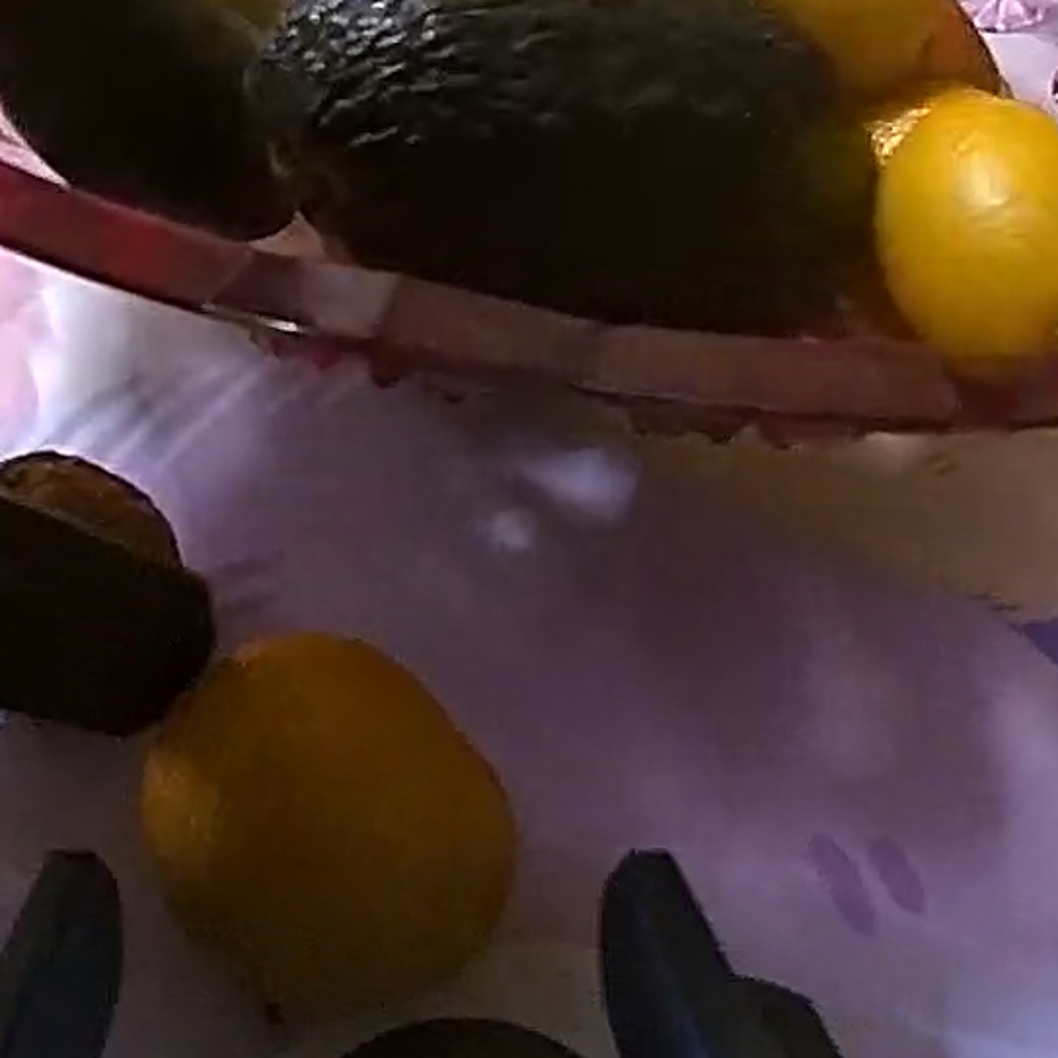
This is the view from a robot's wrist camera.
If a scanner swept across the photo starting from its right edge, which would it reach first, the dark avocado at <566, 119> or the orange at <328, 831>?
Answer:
The dark avocado.
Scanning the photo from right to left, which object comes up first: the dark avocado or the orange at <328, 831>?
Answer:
The dark avocado.
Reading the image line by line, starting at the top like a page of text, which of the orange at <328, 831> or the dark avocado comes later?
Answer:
The orange.
